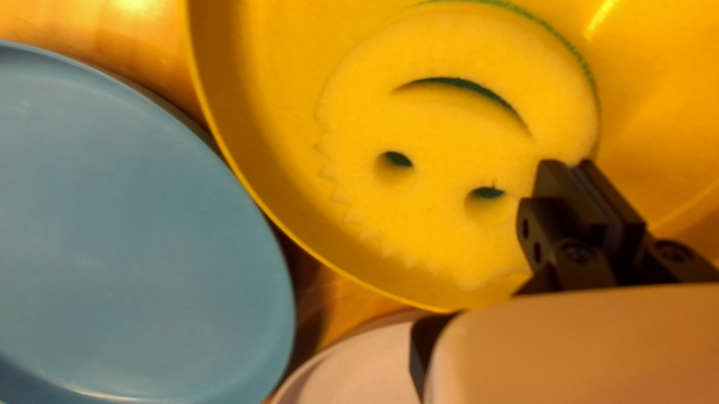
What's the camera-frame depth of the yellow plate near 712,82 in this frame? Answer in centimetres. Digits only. 17.4
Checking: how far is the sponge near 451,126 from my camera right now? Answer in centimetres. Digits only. 15.2
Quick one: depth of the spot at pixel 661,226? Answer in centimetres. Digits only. 20.4
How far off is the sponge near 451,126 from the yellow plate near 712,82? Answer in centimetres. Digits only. 11.1
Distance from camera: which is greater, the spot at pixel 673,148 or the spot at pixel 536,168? spot at pixel 673,148
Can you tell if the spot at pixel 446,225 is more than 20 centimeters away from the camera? nope
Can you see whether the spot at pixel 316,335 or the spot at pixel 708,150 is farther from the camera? spot at pixel 316,335
